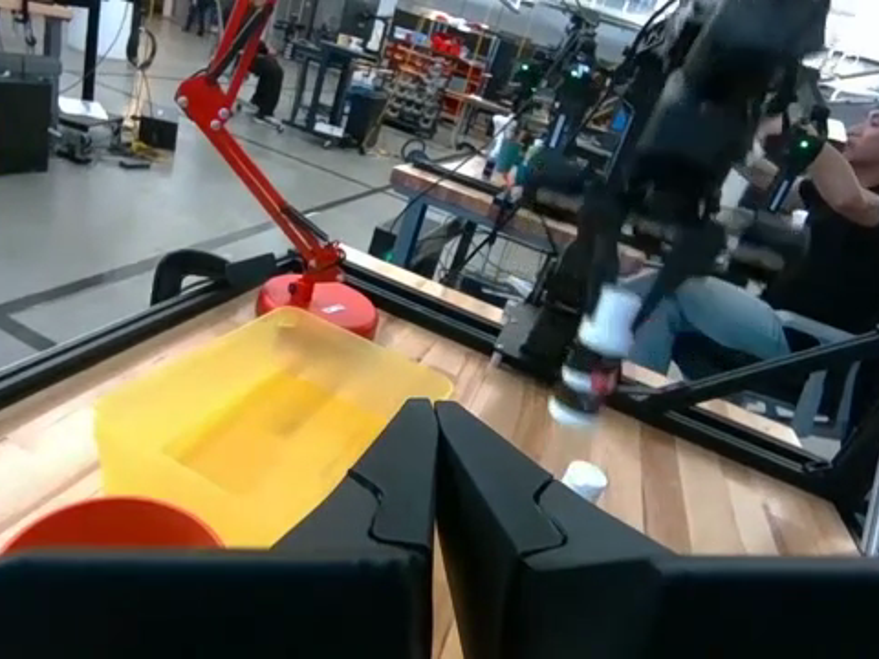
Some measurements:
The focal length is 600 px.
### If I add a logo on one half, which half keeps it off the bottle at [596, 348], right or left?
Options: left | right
left

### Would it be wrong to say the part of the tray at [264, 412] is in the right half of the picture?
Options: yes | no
yes

